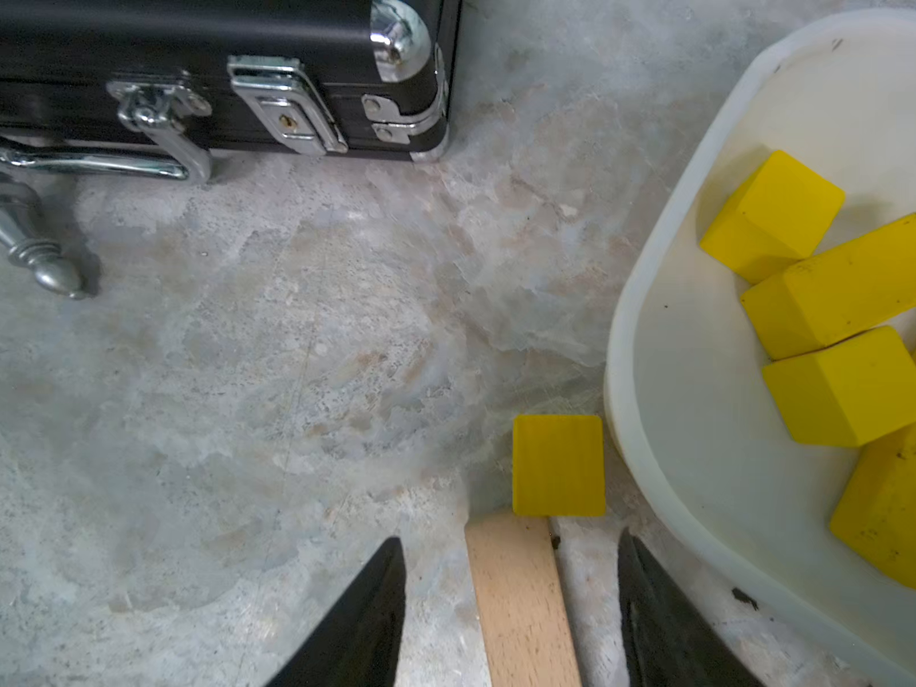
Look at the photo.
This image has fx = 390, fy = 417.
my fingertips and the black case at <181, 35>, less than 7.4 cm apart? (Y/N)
N

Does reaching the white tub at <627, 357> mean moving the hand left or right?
From what I can see, right.

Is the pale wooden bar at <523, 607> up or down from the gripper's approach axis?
It's down.

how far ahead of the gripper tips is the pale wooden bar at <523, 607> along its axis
It's 1.6 cm.

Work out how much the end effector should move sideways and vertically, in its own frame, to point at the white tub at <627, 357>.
To line the gripper up with the white tub at <627, 357> in its own frame, it should move 3.0 cm to the right and 4.2 cm up.

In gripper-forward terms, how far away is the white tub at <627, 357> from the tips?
2.1 cm more.

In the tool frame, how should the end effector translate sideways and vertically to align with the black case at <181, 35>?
You'd move 10.5 cm to the left and 11.4 cm up.

